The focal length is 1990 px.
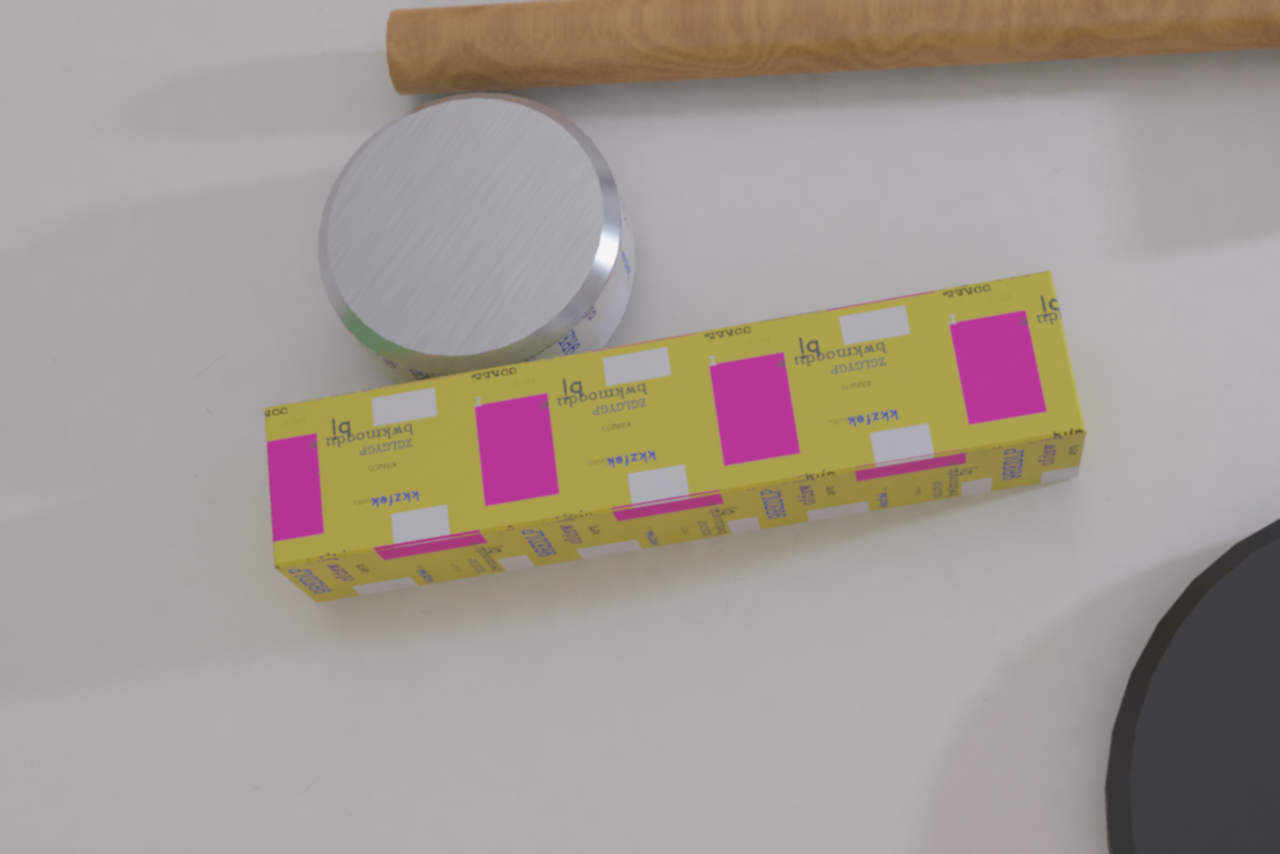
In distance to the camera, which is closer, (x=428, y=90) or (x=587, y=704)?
(x=587, y=704)

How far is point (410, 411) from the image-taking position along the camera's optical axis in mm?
523

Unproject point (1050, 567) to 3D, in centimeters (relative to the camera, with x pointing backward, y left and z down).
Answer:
(-52.3, -10.8, 3.7)

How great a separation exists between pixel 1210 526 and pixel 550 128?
0.677 ft

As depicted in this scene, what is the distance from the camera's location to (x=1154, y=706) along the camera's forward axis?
49.0cm

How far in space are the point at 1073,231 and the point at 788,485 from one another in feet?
0.39

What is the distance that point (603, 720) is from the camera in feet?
1.73

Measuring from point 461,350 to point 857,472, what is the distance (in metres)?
0.11

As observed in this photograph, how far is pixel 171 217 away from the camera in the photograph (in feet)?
1.96

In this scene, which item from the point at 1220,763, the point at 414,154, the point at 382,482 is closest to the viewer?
the point at 1220,763

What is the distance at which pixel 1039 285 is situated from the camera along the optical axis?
0.51 m

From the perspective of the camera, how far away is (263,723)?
541 millimetres

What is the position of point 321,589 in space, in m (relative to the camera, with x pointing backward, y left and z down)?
(-0.538, 0.086, 0.044)

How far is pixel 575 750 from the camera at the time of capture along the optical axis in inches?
20.70

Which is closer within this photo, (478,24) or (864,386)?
(864,386)

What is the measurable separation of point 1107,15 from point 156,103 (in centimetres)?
28.4

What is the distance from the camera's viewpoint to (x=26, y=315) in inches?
23.38
